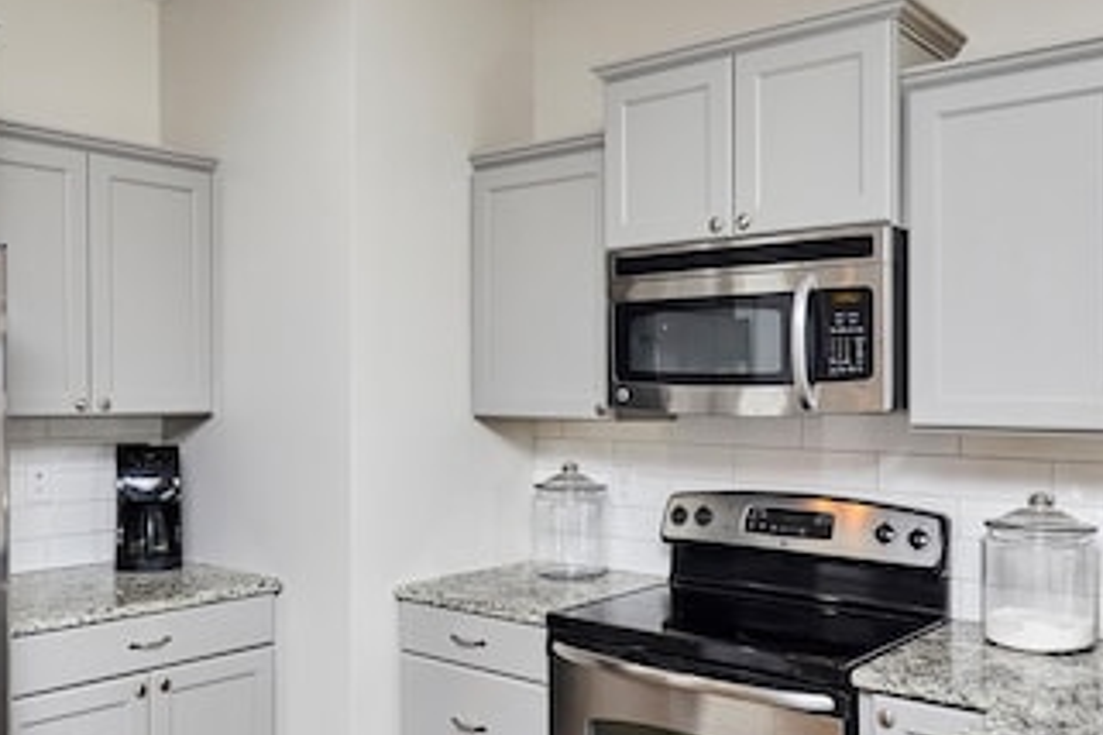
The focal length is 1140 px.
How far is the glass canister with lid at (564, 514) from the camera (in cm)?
339.3
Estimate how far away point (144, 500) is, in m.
3.36
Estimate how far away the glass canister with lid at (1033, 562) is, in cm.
247.1
